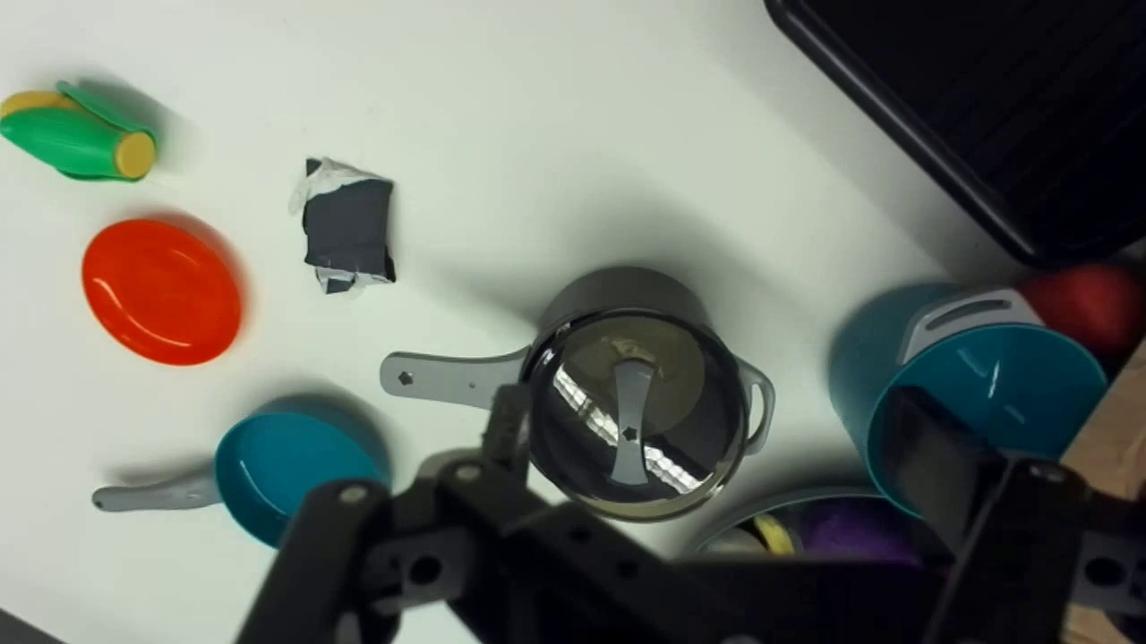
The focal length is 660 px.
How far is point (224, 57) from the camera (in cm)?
35.5
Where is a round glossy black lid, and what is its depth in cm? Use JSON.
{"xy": [666, 403], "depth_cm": 34.2}
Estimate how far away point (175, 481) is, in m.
0.448
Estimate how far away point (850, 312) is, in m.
0.387
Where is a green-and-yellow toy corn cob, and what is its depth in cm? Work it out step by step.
Location: (81, 138)
Opposite edges: (55, 169), (100, 95)
Apparent span = √((100 − 55)² + (169 − 95)²) = 87 px
Actual span ≈ 4.6 cm
Distance from the camera = focal length × actual span / apparent span = 660 × 4.6 / 87 = 34.9 cm
